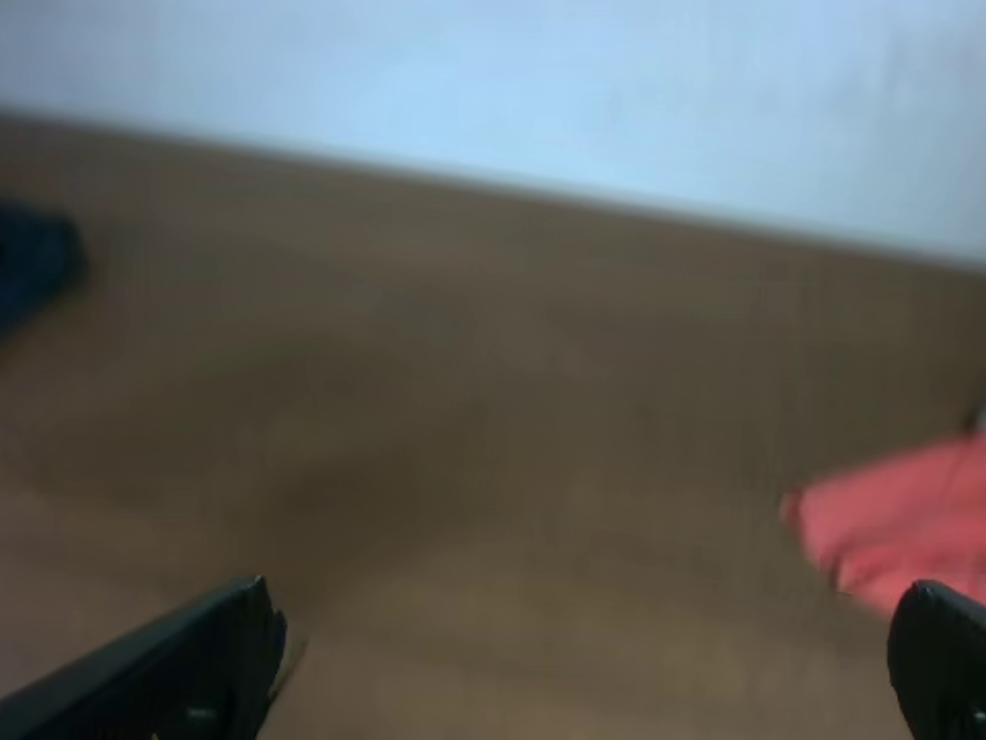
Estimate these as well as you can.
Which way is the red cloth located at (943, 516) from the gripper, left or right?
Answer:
Right
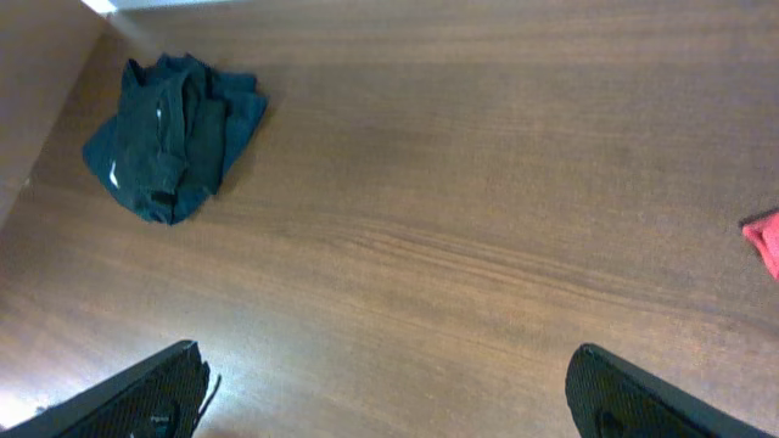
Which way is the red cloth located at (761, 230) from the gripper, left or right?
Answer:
Right
